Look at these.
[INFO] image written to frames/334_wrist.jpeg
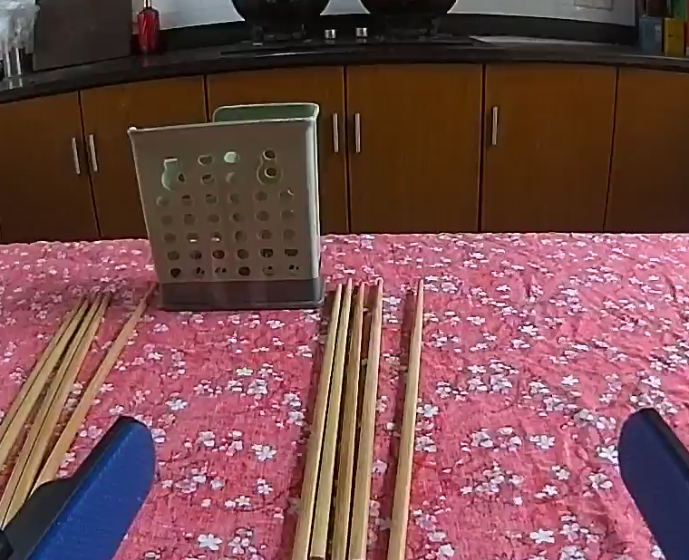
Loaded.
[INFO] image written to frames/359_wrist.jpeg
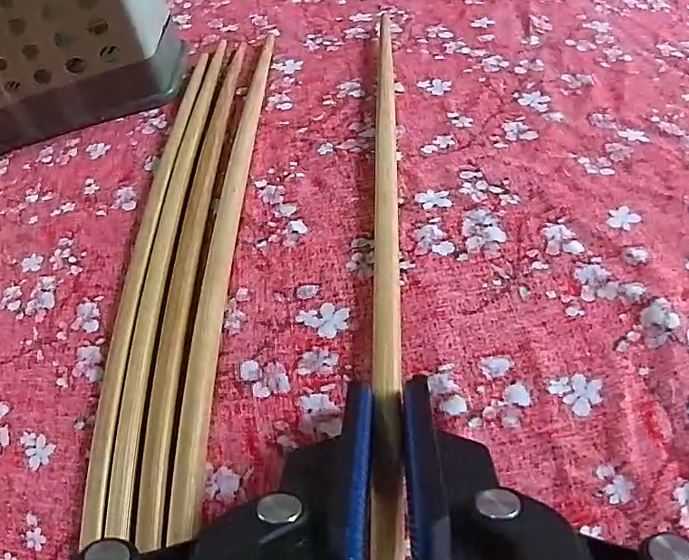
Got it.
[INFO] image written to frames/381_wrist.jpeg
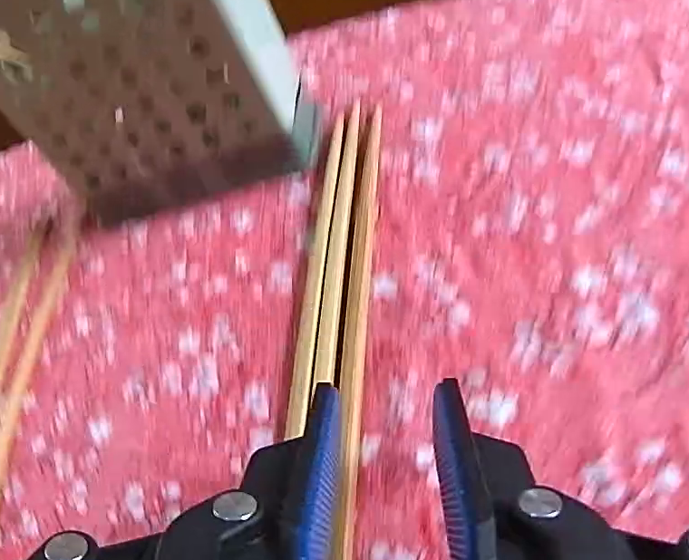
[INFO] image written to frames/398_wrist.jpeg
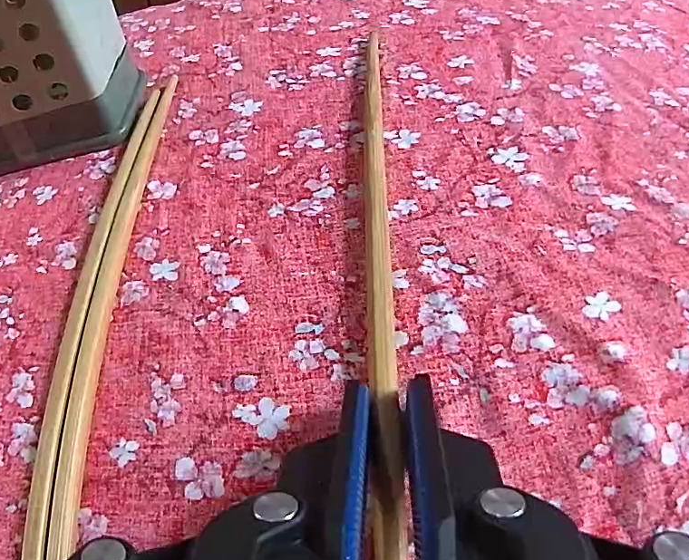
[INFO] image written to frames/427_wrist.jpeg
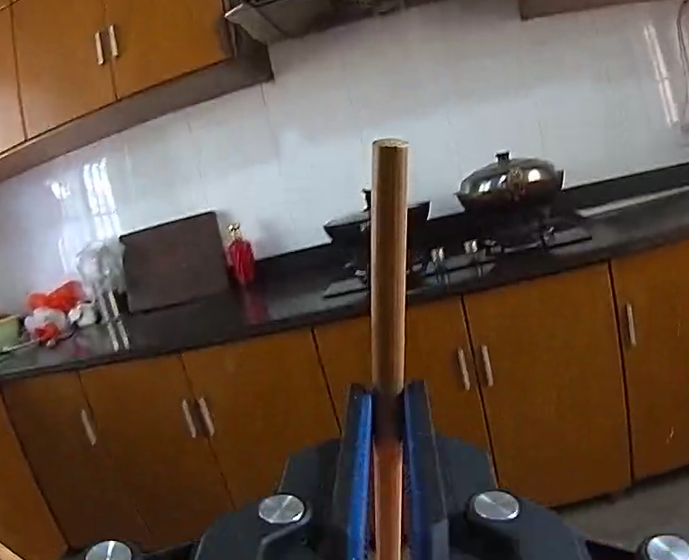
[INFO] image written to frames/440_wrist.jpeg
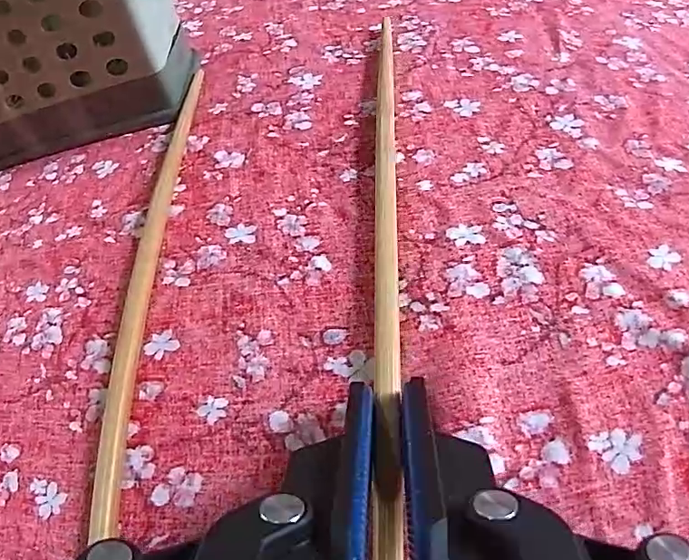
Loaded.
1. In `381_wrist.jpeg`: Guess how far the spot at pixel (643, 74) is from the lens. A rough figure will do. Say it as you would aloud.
twenty-two centimetres
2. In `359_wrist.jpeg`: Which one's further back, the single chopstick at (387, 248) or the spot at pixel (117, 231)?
the spot at pixel (117, 231)
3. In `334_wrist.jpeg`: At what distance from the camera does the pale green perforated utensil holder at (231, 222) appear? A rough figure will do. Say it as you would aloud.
forty centimetres
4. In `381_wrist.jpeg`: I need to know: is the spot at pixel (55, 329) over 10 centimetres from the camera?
yes
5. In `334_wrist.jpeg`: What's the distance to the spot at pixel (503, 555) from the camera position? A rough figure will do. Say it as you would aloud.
twenty-two centimetres
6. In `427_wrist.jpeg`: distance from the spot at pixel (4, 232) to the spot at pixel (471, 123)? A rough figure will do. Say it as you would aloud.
two hundred four centimetres
